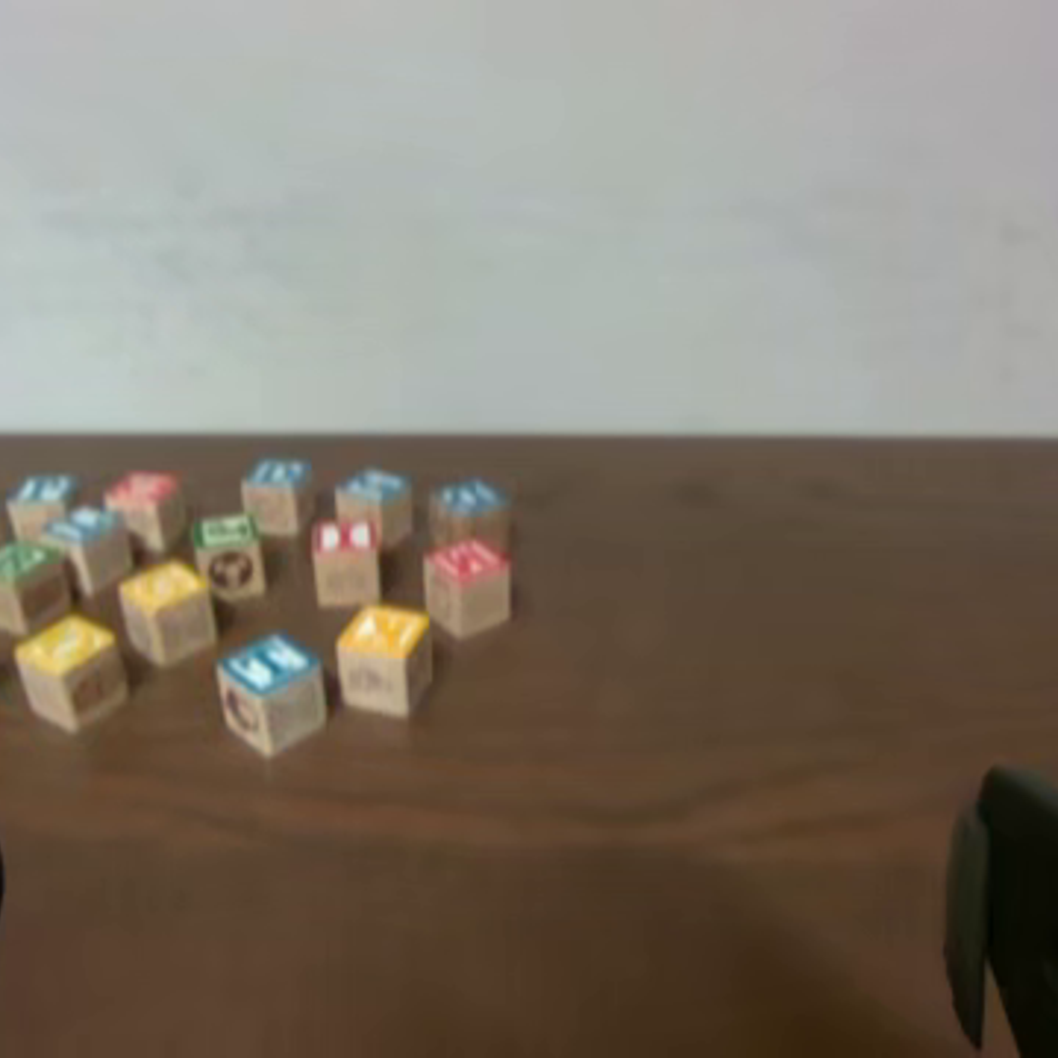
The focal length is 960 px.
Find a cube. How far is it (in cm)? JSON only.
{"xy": [271, 680], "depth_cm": 35.9}
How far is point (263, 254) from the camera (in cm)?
58.2
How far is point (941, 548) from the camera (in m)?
0.49
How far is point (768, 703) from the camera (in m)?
0.39
